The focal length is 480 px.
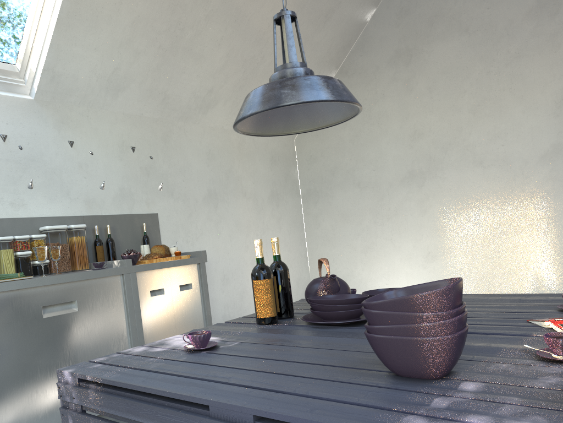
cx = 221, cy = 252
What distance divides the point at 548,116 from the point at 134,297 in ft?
13.1

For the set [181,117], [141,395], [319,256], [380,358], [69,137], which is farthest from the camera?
[319,256]

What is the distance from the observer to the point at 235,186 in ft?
17.1

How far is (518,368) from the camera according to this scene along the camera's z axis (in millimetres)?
1059

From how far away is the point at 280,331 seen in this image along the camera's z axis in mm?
1774

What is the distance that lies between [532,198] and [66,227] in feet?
13.6

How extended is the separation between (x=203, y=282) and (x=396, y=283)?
101 inches

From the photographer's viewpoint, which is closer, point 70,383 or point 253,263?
point 70,383

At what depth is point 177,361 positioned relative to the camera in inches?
58.7

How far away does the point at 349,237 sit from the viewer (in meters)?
5.74

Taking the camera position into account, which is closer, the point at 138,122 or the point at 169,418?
the point at 169,418

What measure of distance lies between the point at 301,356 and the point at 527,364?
1.81 feet

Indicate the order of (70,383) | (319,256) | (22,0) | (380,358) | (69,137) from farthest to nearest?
(319,256), (69,137), (22,0), (70,383), (380,358)

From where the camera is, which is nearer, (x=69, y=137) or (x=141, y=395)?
(x=141, y=395)

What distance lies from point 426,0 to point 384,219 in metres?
2.27

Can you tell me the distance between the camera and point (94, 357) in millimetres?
3196

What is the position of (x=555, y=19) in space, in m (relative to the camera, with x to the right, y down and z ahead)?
(2.95, -2.05, 4.22)

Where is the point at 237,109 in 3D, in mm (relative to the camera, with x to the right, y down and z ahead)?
(181, -1503, 5072)

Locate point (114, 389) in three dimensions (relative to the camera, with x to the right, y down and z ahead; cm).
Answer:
(-31, 38, 134)

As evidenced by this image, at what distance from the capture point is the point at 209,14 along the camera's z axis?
158 inches

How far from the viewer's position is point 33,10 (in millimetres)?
3303

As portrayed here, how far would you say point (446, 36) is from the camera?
15.8ft

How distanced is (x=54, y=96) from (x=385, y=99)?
3.52 metres
